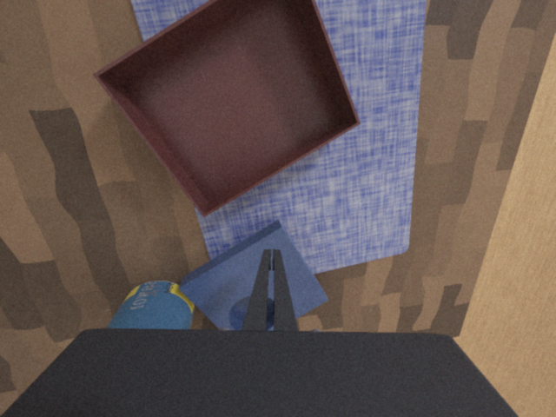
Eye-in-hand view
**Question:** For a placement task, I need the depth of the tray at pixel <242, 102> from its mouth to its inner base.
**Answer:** 3 centimetres

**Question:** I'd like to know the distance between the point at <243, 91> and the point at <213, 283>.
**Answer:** 17 centimetres

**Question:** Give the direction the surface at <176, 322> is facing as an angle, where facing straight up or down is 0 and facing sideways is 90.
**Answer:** 90°

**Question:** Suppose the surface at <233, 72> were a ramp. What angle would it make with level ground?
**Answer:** 0°

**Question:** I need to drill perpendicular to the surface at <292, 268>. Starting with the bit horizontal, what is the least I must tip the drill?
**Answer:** 90°

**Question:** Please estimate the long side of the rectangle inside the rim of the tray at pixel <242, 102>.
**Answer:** 14 centimetres

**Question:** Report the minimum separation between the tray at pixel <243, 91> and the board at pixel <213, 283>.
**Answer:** 5 centimetres

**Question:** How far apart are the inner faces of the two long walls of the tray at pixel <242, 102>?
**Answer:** 11 centimetres

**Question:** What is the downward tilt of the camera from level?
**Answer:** 68°

